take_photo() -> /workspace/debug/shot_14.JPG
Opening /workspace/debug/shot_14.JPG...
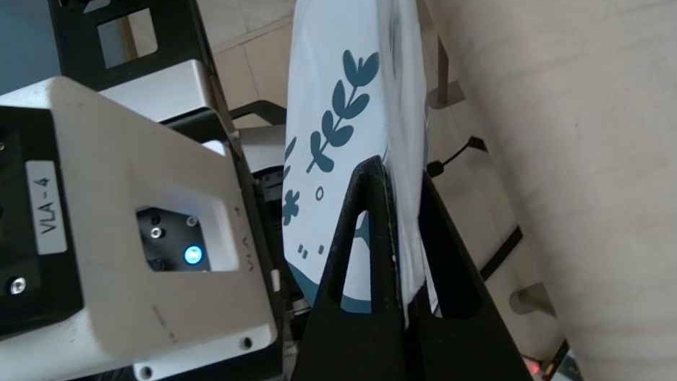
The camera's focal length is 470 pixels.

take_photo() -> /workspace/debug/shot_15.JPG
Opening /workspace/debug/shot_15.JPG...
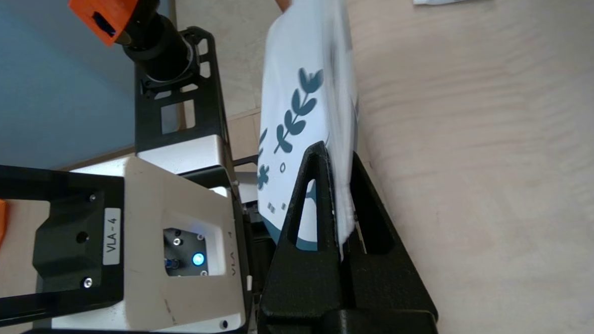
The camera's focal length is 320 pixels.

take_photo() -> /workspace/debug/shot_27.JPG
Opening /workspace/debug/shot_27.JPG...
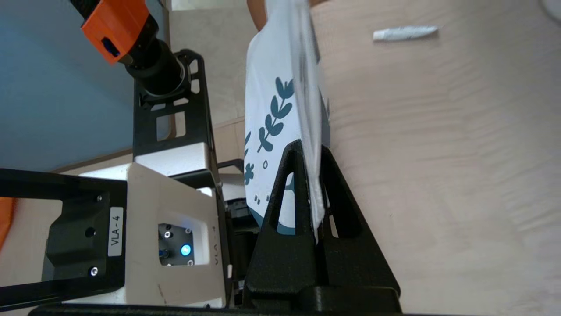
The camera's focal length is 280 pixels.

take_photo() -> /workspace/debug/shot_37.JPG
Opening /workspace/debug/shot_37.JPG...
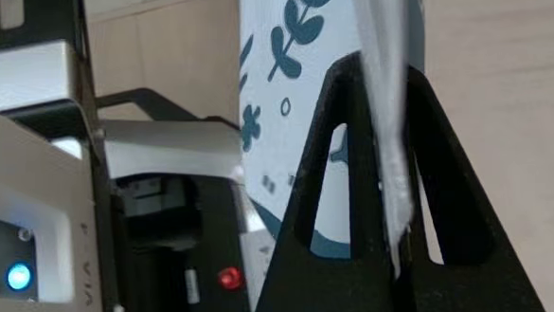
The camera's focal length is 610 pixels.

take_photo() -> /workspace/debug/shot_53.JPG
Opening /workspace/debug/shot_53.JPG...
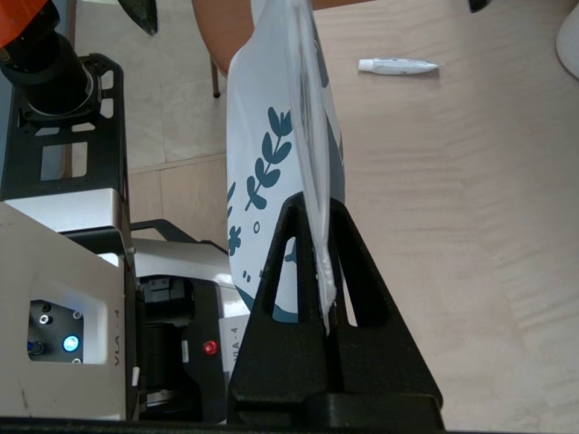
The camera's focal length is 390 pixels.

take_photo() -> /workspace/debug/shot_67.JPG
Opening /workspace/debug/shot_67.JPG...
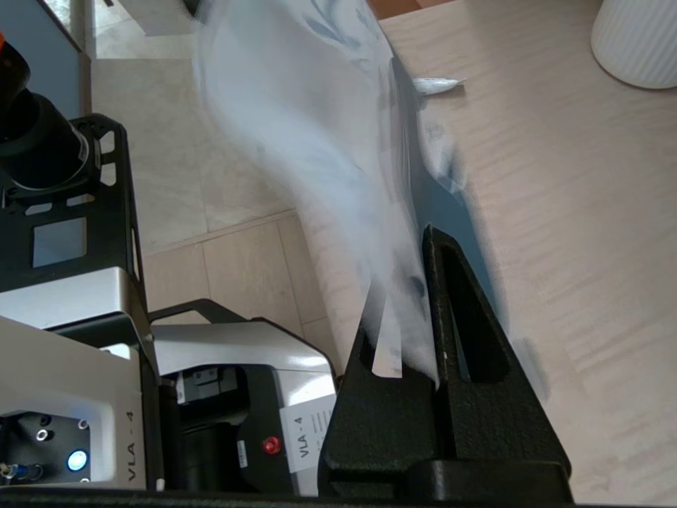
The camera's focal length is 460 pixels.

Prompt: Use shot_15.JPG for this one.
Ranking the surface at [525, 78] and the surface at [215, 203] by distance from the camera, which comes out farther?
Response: the surface at [215, 203]

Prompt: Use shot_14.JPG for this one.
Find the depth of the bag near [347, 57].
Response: 0.15 m

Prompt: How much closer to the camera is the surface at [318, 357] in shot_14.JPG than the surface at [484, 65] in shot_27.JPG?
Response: 0.23 m

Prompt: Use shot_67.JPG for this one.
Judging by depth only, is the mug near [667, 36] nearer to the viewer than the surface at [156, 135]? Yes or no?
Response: yes

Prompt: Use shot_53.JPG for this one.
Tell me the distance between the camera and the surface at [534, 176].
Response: 0.31 m

